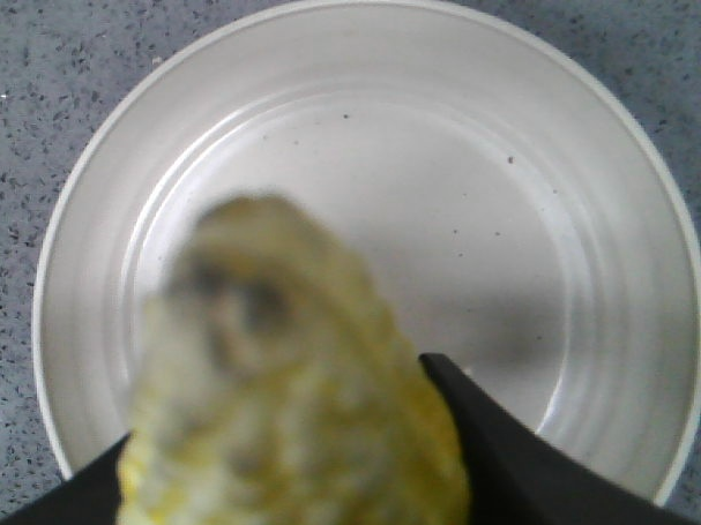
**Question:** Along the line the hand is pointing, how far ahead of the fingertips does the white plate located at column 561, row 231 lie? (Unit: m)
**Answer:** 0.070 m

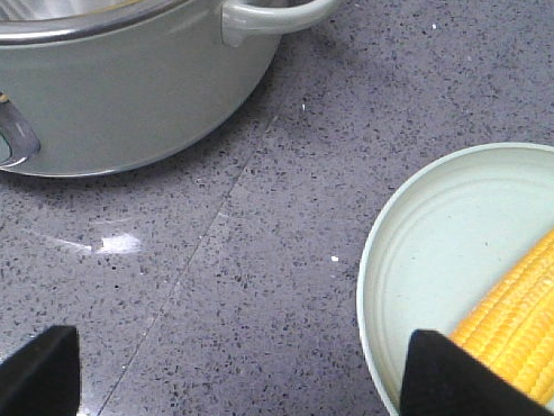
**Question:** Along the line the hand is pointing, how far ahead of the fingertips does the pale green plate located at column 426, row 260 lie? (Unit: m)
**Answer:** 0.187 m

